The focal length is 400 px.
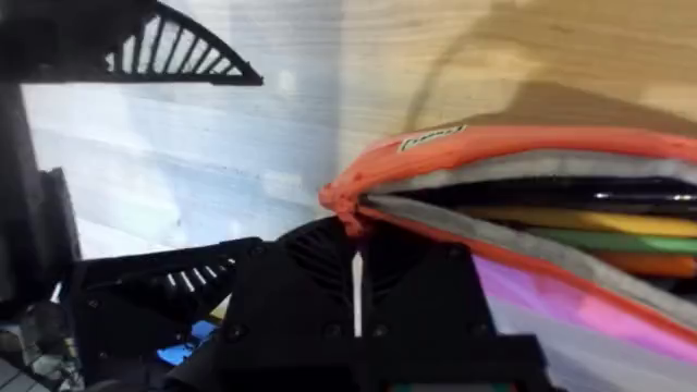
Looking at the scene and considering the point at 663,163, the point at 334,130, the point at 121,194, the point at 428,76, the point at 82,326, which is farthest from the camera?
the point at 121,194

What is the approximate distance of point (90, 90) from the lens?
35.6cm

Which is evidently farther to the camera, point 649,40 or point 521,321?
point 521,321

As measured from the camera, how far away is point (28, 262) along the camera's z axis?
0.167m

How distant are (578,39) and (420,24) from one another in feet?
0.274

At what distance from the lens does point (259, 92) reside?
288 millimetres

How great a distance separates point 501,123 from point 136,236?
34.6 cm

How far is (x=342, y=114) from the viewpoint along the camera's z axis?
26.7 cm

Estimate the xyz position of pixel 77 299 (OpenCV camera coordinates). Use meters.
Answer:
(-0.129, 0.051, 0.186)

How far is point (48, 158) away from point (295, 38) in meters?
0.317

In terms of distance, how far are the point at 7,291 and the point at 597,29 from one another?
0.293 metres

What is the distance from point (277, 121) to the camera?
28.9 cm

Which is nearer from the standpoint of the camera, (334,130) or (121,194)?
(334,130)

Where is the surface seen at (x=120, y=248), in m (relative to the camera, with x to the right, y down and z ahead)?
(-0.236, 0.059, 0.403)

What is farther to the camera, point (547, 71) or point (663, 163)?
point (547, 71)

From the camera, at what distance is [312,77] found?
26.8cm

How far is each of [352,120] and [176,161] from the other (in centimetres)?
16.8

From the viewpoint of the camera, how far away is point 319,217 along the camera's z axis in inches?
11.73

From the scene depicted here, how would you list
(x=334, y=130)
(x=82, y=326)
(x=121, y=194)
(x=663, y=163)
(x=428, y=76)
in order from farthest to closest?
(x=121, y=194) > (x=334, y=130) > (x=428, y=76) > (x=82, y=326) > (x=663, y=163)

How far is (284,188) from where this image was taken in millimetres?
303

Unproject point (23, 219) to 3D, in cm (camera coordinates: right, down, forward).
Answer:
(-13.2, 1.2, 15.9)

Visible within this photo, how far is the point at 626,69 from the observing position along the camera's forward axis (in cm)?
20.0

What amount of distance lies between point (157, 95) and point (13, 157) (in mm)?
194
